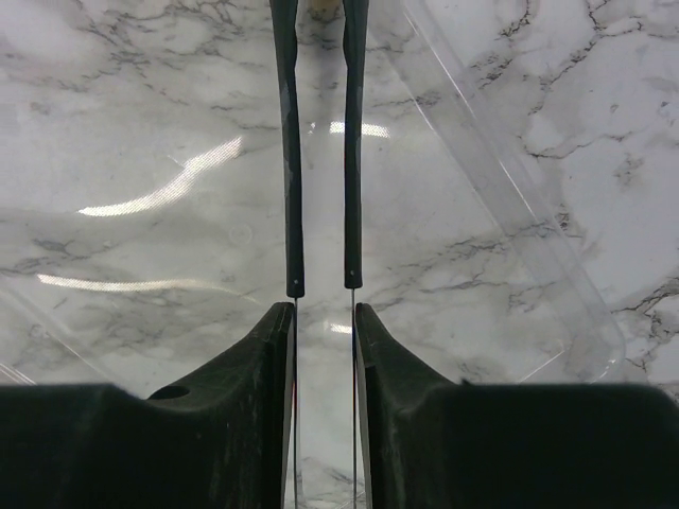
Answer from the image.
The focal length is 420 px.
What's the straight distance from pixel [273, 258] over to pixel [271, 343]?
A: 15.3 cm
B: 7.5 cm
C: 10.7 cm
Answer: C
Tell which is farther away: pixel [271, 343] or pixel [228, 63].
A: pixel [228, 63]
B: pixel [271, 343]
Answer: A
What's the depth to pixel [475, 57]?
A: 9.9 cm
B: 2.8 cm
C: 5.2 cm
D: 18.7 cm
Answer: D
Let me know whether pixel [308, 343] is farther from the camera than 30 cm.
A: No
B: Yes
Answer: A
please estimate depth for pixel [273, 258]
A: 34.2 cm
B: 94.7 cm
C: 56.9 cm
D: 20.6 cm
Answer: D
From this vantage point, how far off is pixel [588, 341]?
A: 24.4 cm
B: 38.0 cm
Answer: A
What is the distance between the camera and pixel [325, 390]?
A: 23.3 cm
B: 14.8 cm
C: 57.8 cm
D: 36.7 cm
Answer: A
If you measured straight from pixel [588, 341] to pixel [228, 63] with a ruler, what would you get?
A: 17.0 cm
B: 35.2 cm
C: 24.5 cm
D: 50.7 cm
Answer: C
